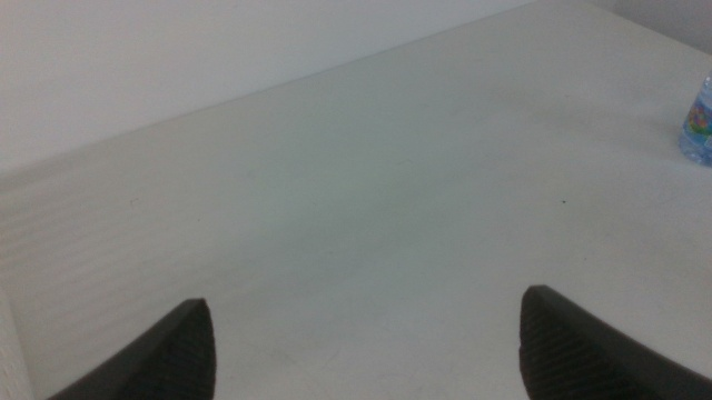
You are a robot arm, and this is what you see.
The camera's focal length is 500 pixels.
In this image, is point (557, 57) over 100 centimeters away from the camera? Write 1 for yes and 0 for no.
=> 0
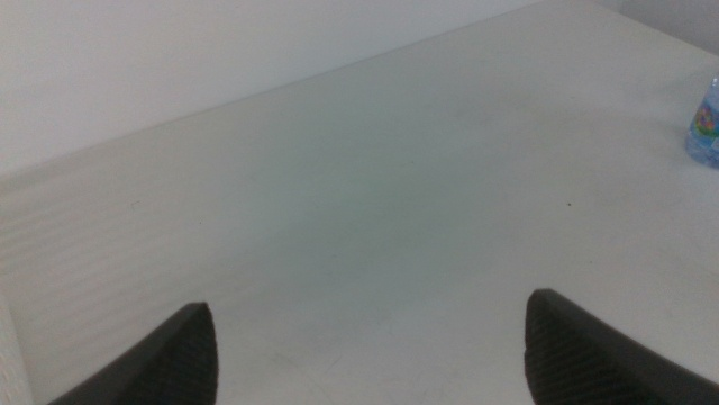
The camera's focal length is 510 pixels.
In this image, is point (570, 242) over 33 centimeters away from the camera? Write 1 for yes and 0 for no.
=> 1
